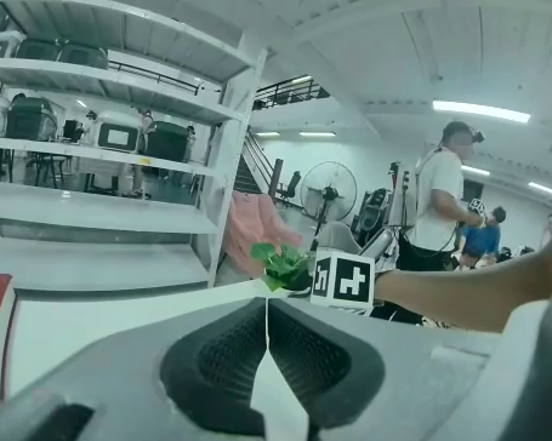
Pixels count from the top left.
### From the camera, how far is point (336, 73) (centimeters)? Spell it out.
Two hundred thirty-one centimetres

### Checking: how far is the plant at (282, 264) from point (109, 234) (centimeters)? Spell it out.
One hundred eighty-two centimetres

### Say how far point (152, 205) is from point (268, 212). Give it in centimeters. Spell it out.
One hundred sixteen centimetres

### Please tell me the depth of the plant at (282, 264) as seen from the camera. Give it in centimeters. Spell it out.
Forty centimetres

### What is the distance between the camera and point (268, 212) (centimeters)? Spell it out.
One hundred ninety-nine centimetres

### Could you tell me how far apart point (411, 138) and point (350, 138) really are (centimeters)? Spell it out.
One hundred fifty-eight centimetres

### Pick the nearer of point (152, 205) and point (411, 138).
Point (152, 205)

